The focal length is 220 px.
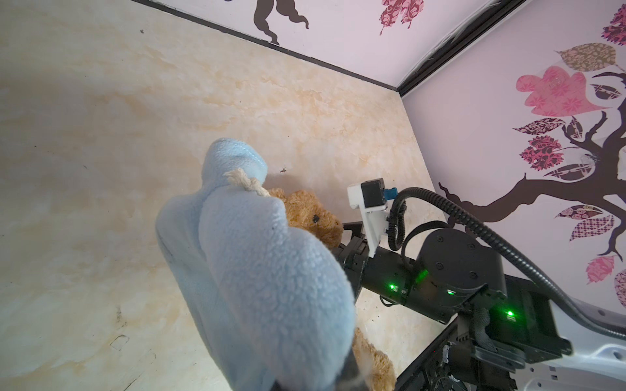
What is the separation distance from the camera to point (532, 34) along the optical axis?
0.596 metres

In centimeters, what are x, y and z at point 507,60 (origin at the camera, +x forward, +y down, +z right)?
(64.2, -34.5, 56.2)

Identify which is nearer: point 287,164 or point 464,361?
point 287,164

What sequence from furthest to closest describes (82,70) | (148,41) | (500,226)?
1. (500,226)
2. (148,41)
3. (82,70)

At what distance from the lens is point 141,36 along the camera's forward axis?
355 millimetres

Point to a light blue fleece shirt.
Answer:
[258,270]

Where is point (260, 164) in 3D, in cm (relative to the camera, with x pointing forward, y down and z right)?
(13.2, -1.2, -3.3)

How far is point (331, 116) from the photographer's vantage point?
565 mm

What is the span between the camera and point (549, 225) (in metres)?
0.592

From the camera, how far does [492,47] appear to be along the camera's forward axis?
0.667 metres

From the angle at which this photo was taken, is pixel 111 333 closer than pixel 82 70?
Yes

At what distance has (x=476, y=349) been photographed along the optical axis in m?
0.211

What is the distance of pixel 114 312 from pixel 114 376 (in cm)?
5.7

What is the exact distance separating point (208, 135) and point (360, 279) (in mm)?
316

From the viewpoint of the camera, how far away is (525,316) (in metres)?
0.198

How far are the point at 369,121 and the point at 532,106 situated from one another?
0.442m

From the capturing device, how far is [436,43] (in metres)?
0.744

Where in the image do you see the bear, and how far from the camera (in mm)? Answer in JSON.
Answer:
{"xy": [313, 217], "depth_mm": 328}

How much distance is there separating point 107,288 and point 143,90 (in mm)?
259
